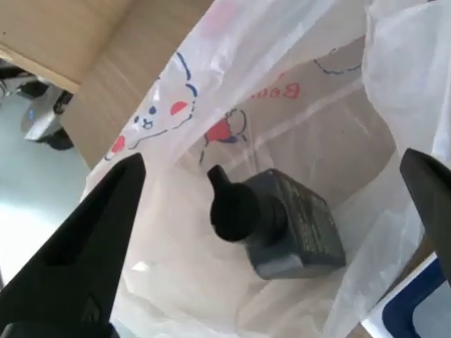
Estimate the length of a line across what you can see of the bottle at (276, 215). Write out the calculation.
Real size ≈ 6.6 cm
Edges: (274, 169), (279, 278)
Size in pixels = √((279 - 274)² + (278 - 169)²) = 109 px
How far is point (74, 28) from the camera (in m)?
0.49
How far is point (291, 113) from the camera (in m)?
0.31
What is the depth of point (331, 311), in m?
0.22
